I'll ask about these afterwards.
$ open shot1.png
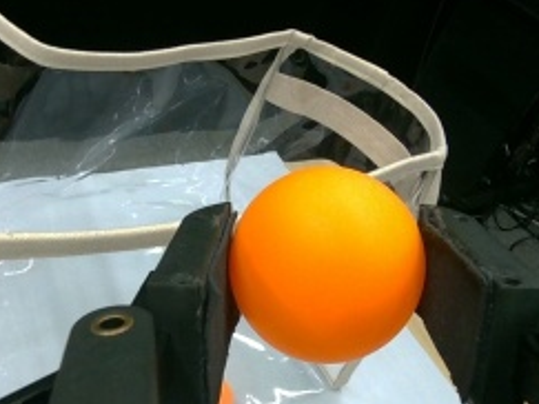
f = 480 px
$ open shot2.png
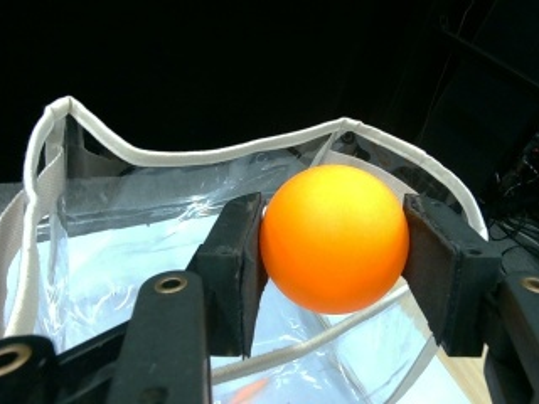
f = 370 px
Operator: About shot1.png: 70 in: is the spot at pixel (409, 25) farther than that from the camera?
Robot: no
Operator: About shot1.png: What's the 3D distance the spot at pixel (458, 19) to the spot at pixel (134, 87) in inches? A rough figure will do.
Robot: 49
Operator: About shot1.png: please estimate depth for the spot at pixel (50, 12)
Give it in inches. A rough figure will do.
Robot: 40
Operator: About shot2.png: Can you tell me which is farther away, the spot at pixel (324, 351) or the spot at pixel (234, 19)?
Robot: spot at pixel (234, 19)
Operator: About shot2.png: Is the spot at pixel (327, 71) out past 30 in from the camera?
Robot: yes
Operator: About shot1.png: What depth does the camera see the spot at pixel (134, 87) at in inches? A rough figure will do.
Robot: 11
